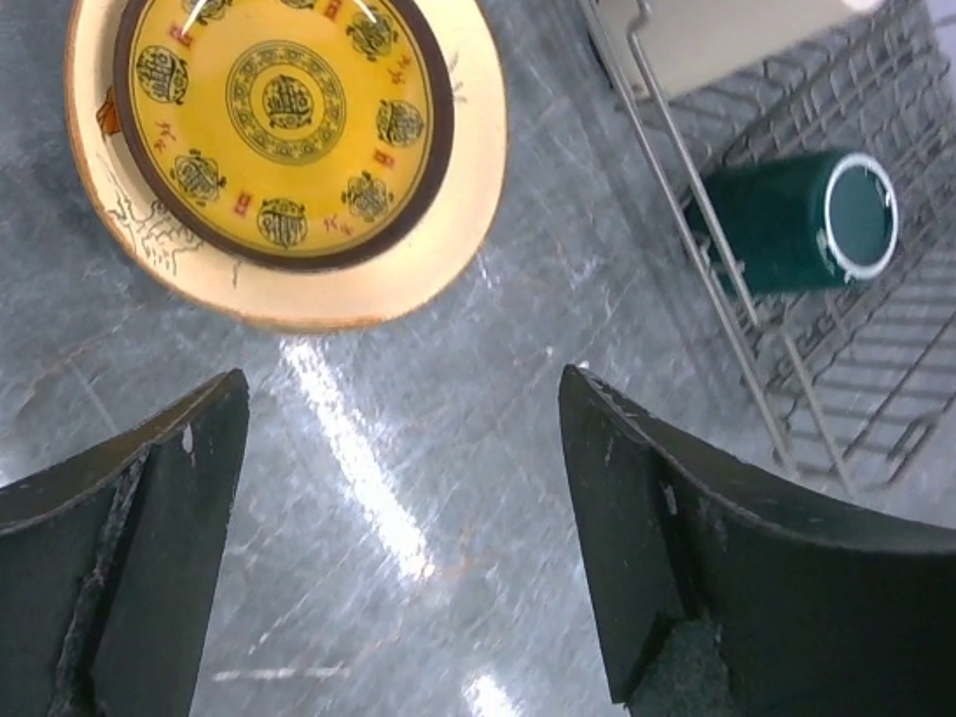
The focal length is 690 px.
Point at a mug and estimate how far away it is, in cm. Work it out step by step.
Pixel: (803, 219)
Edges: (794, 156), (819, 290)
Size in pixels = sqrt((819 - 794)**2 + (290 - 156)**2) = 136 px
Real size ~ 7.9 cm
Distance from the camera = focal length * real size / size in pixels = 690 * 7.9 / 136 = 40.1 cm
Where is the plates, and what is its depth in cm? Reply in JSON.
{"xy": [287, 97], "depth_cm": 30.4}
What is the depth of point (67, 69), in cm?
25.1
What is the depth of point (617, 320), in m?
0.426
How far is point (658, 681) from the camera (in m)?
0.091
